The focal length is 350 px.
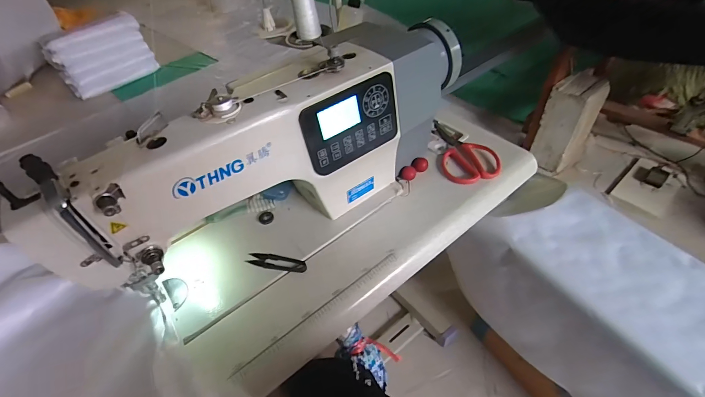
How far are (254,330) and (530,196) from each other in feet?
2.726

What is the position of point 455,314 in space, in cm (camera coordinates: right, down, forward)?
(34.3, 38.6, 115.6)

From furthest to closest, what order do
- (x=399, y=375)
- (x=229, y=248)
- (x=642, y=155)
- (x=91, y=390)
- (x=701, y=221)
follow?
(x=642, y=155) → (x=701, y=221) → (x=399, y=375) → (x=229, y=248) → (x=91, y=390)

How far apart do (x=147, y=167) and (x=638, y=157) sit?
1880 millimetres

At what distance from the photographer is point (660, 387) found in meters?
0.583

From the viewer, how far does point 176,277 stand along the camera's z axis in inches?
20.70

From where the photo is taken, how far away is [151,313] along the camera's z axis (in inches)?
18.92

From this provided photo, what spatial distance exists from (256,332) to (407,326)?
83.7 centimetres

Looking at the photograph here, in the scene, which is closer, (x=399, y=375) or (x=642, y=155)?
(x=399, y=375)

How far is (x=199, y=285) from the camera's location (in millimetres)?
515

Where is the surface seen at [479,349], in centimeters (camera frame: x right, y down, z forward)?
(39.8, 47.4, 109.1)

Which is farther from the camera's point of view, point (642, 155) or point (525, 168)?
point (642, 155)

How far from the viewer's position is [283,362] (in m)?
0.445

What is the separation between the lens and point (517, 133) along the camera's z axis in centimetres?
177.3

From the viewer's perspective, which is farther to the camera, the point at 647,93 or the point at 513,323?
the point at 647,93

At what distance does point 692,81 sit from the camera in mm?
1400

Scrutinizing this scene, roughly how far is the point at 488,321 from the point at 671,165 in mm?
1120

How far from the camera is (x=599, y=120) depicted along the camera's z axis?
1.756 meters

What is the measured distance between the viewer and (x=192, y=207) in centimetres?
40.4

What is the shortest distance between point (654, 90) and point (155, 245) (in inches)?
83.01

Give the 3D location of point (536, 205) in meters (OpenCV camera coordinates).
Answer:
(0.506, 0.019, 0.955)

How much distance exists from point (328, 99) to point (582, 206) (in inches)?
26.99

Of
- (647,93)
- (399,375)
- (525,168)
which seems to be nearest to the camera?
(525,168)
